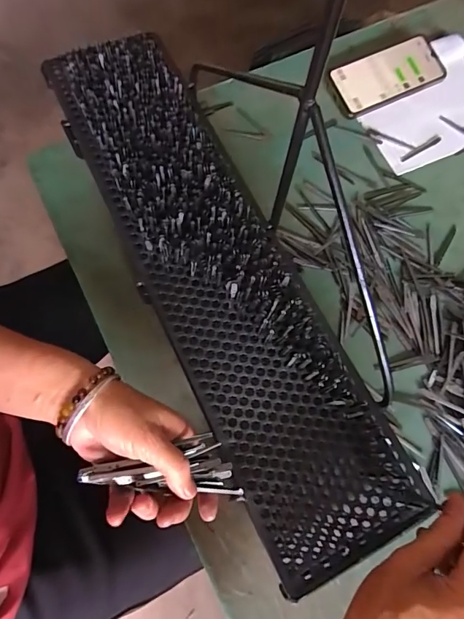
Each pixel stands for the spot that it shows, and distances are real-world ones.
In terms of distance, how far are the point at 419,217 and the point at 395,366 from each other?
0.197 metres

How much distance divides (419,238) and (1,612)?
0.569 meters

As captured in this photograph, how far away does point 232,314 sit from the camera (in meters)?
0.392

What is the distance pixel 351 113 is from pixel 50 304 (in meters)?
0.487

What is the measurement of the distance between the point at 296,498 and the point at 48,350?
0.236 meters

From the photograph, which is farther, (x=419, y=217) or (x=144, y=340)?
(x=419, y=217)

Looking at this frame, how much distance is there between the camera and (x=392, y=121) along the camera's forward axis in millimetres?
555

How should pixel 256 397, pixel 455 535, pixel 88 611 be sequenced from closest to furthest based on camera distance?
1. pixel 455 535
2. pixel 256 397
3. pixel 88 611

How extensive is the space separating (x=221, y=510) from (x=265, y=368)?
147 millimetres

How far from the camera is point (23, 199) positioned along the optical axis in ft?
3.983

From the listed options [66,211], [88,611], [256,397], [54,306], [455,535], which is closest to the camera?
[455,535]

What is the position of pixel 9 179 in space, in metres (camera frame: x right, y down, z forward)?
(-0.673, -0.392, 1.230)

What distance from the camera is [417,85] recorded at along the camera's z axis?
0.567 meters

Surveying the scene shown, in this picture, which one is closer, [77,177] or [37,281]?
[77,177]

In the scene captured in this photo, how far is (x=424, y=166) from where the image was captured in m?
0.537

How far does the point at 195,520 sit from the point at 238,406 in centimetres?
12.3

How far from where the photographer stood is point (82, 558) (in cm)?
40.6

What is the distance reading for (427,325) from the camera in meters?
0.463

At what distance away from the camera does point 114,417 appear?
0.962 ft

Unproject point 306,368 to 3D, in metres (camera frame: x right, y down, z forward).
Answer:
(0.070, 0.056, 0.380)

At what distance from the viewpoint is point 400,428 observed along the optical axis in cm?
42.4

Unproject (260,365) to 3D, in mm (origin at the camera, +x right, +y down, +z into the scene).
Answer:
(27, 52, 379)
